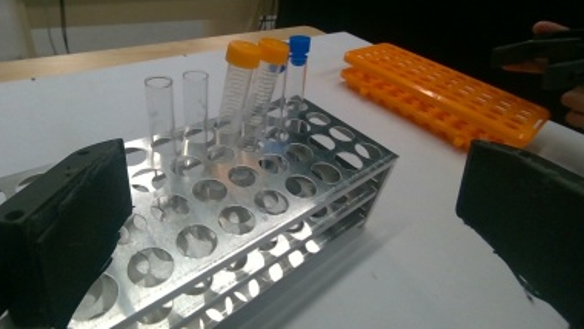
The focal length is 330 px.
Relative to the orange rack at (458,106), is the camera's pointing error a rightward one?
No
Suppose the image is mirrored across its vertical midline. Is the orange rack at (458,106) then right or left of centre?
Left
